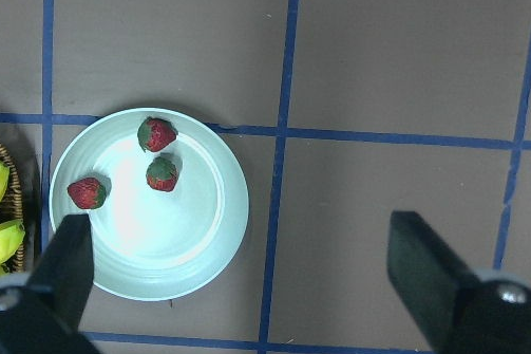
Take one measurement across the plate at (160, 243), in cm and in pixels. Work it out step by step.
Actual span ~ 19.7 cm
Opposite edges: (92, 124), (211, 280)
Span in the image = sqrt((211 - 92)**2 + (280 - 124)**2) = 196 px
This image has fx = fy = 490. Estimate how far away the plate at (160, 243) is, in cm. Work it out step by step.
Depth = focal length * actual span / span in the image = 490 * 19.7 / 196 = 49.2 cm
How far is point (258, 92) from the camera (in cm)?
49.4
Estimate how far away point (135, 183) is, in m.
0.504
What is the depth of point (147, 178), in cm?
48.4
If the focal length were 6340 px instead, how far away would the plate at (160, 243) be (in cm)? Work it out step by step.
Depth = focal length * actual span / span in the image = 6340 * 19.7 / 196 = 637.2 cm
